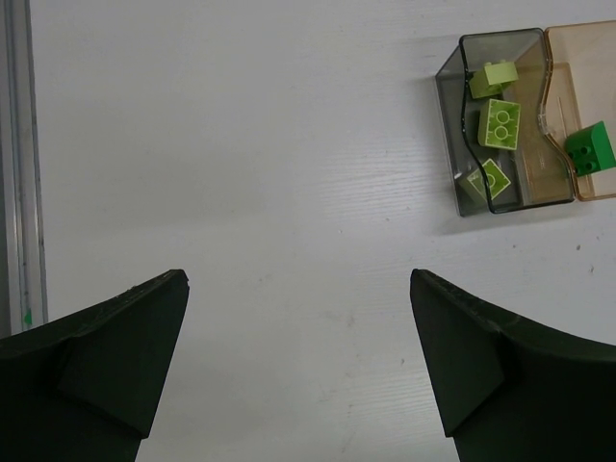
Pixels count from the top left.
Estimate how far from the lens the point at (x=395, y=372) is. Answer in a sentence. The camera's distance to the point at (x=395, y=372) comes out to 0.365 metres.
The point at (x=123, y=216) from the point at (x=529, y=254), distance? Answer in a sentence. Taking depth into account, the point at (x=123, y=216) and the point at (x=529, y=254) are 0.405 metres apart.
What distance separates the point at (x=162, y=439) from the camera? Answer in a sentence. Seen from the camera, the point at (x=162, y=439) lies at a depth of 0.345 metres.
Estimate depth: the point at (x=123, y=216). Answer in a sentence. The camera's distance to the point at (x=123, y=216) comes out to 0.356 metres.
